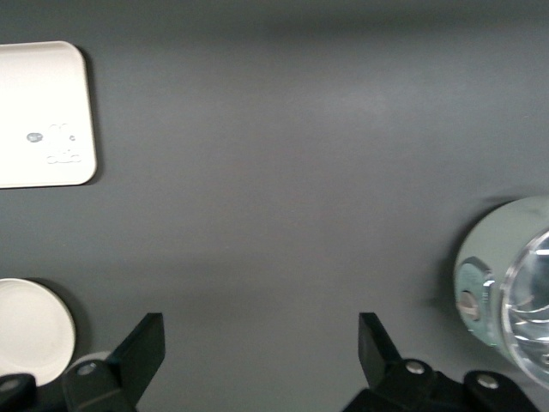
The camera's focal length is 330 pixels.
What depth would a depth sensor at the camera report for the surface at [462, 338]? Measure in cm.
55.4

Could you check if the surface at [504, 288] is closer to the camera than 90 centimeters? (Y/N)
Y

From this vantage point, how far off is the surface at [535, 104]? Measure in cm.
49.8

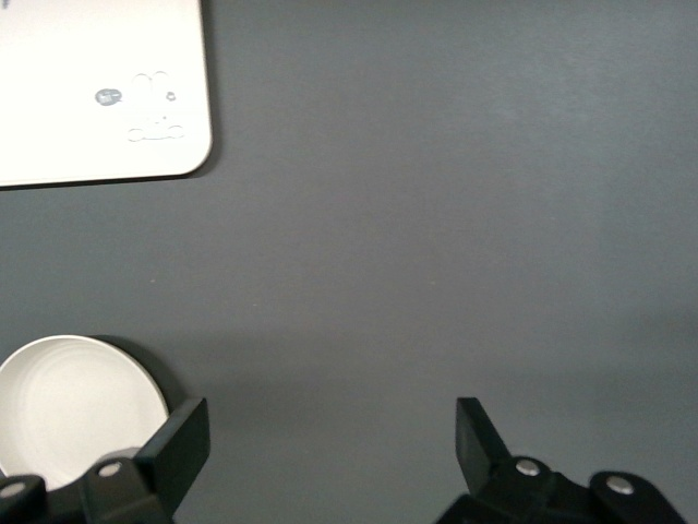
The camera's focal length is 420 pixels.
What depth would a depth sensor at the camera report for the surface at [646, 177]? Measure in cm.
37.9

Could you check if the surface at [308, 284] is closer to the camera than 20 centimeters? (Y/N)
N

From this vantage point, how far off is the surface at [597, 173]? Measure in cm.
38.2

